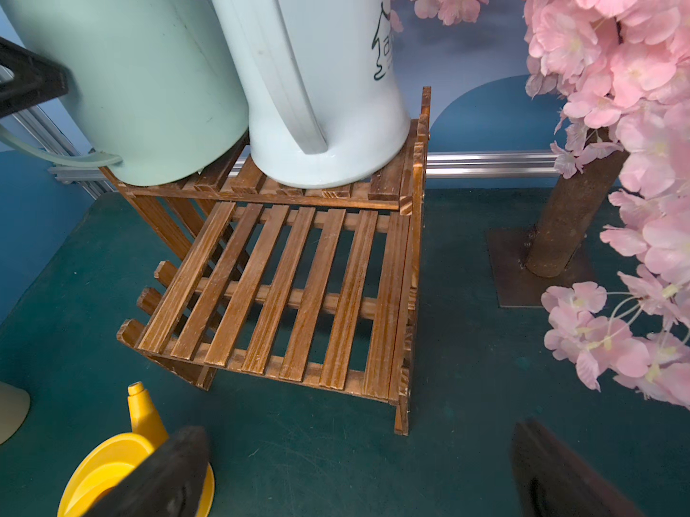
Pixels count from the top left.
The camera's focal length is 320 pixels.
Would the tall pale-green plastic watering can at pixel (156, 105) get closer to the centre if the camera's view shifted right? no
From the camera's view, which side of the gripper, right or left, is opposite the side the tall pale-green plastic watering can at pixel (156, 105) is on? right
